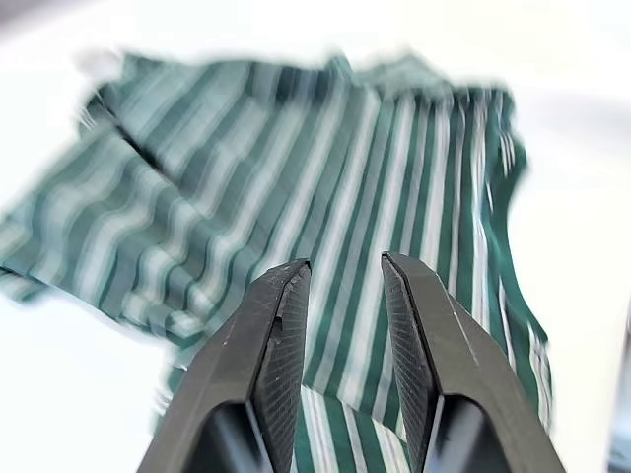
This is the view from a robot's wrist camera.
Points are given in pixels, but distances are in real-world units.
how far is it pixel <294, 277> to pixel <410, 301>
3.1cm
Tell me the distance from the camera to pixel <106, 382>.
18.4cm
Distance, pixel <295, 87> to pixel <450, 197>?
18.4cm
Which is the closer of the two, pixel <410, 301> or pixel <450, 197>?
Pixel <410, 301>
